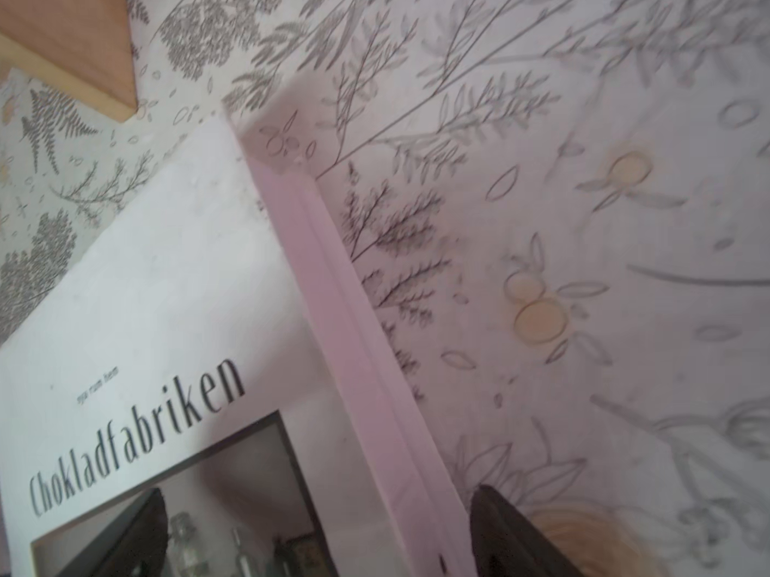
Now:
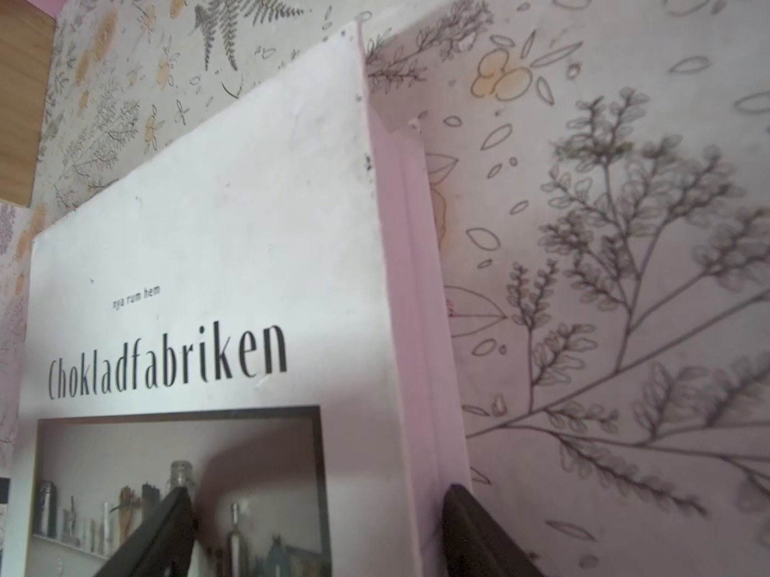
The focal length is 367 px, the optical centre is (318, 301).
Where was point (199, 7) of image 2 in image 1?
[24, 119]
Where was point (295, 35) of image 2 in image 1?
[94, 149]
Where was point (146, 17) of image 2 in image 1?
out of view
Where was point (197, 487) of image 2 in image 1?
moved
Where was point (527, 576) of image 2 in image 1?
on the gripper
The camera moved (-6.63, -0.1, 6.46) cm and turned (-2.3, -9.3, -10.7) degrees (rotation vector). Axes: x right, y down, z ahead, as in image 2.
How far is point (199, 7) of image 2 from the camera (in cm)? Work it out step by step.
Match in image 1: (24, 119)
Lens distortion: small, but non-square pixels can throw off triangulation
Depth by eye ≈ 21.6 cm
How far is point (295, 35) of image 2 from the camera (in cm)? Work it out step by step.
Match in image 1: (94, 149)
Lens distortion: small, but non-square pixels can throw off triangulation
Depth by eye ≈ 16.2 cm
